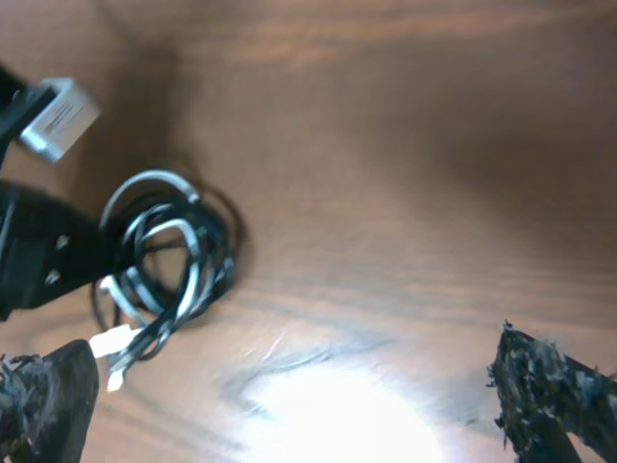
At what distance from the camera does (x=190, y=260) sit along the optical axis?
0.270 metres

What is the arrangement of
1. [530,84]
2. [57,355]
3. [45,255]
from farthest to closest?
[530,84], [45,255], [57,355]

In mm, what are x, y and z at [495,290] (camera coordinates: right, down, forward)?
(101, 32, 232)

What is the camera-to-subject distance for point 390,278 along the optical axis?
0.248 metres

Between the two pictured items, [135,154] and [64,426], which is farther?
[135,154]

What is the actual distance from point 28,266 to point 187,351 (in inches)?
4.53

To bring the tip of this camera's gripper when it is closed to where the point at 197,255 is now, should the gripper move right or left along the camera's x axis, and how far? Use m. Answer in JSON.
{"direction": "left", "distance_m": 0.067}

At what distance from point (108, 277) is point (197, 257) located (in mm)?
71

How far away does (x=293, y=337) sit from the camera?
0.261 metres

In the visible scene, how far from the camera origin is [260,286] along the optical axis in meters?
0.271

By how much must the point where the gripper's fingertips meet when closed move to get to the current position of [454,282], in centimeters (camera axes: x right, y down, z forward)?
(8.7, -0.6, 14.3)

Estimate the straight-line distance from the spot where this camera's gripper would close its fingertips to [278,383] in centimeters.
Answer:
17.7

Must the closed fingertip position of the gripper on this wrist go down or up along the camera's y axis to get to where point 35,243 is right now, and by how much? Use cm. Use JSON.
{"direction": "up", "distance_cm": 2.8}

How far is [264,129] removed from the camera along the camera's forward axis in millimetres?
284

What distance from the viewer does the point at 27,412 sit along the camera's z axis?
0.230 ft

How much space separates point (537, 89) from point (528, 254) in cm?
9.2

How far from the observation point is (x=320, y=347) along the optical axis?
25.5 centimetres

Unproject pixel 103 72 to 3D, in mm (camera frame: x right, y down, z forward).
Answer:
(-169, -131, 332)

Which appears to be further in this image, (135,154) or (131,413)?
(135,154)

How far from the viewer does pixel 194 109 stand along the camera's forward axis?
302mm

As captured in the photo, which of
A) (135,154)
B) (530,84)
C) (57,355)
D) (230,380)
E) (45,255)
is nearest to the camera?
(57,355)

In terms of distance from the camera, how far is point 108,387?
295mm

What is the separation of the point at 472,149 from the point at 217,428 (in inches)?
9.21

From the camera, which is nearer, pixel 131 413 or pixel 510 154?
pixel 510 154

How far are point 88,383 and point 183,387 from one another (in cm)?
20.4

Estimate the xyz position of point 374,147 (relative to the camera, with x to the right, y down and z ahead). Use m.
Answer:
(0.041, -0.052, 0.260)

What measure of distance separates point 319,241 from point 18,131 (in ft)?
0.592
